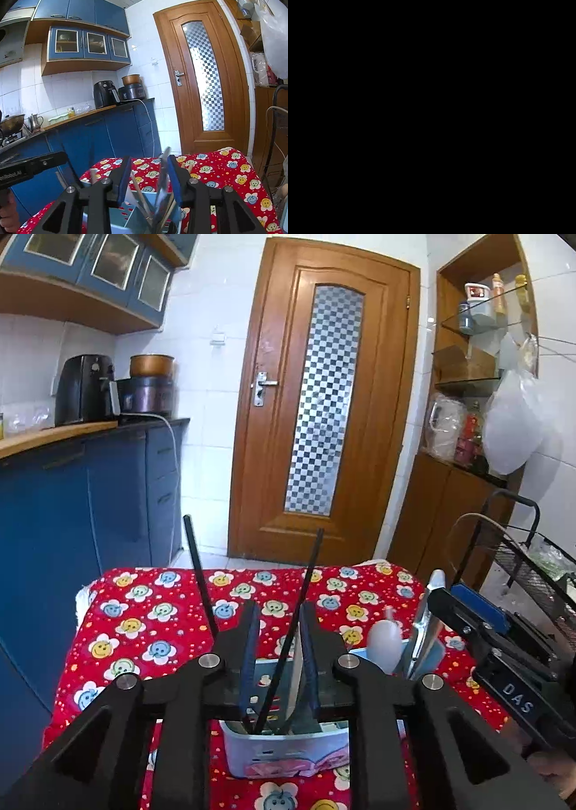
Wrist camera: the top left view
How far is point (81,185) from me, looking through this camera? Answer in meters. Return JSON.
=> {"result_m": 0.183}
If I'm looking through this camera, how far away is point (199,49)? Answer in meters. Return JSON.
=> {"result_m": 1.059}
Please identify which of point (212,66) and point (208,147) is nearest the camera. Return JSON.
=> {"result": "point (212,66)"}
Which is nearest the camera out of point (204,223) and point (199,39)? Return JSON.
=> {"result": "point (204,223)"}
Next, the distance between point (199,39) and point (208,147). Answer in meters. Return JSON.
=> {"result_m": 1.233}
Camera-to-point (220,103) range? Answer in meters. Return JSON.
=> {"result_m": 1.083}
